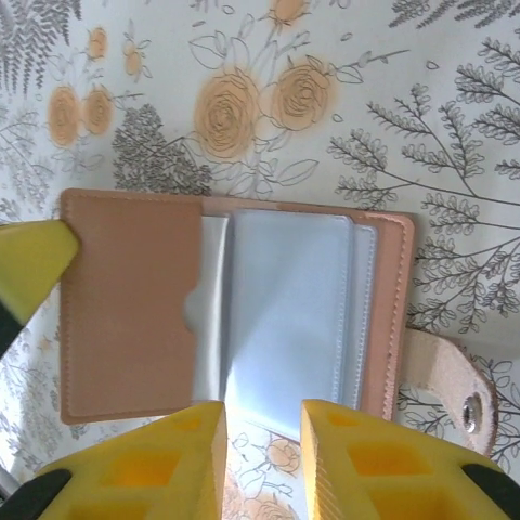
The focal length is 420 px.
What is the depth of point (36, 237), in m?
0.160
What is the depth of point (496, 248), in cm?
13.6
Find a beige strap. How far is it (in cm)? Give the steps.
Location: (434, 365)
Endpoints: (404, 338), (495, 429)
Size in the image = √((495 - 404)² + (429 - 338)²) = 129 px
Physical size ≈ 4.4 cm
Depth = focal length × physical size / size in the image = 420 × 4.4 / 129 = 14.3 cm
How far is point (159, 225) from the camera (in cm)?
18.6
